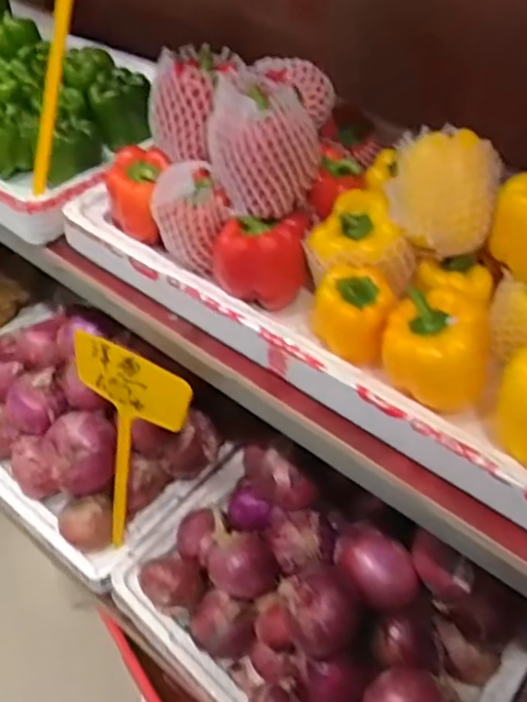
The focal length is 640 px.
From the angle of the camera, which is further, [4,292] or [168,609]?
[4,292]

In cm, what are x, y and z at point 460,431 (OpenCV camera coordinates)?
(16.2, 6.5, 54.0)

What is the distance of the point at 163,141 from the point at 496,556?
0.49 metres

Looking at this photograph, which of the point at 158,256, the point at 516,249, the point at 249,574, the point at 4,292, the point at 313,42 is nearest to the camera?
the point at 516,249

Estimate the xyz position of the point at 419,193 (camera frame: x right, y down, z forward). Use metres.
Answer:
(0.139, -0.142, 0.566)

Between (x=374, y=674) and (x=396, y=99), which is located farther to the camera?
(x=396, y=99)

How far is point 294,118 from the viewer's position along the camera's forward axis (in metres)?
0.54

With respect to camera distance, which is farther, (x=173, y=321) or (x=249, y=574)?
(x=249, y=574)

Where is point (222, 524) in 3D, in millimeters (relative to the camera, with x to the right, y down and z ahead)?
(-52, 215, 818)

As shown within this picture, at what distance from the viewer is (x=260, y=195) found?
574 mm

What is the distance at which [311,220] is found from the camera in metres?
0.64

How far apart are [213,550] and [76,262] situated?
0.39m

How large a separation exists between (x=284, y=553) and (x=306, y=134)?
482 millimetres

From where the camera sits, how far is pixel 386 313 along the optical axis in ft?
1.84

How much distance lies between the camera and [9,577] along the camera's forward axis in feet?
5.65

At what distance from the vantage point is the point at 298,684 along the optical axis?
29.02 inches

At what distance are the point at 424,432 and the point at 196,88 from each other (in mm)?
371

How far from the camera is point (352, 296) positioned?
0.56 m

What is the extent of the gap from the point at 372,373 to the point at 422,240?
0.417ft

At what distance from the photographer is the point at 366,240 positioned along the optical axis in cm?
59.5

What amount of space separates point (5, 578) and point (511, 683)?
1.35 meters

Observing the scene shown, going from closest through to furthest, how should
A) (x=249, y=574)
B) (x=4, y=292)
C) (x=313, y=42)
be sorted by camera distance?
(x=249, y=574), (x=313, y=42), (x=4, y=292)

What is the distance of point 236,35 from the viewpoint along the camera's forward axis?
95.6 centimetres
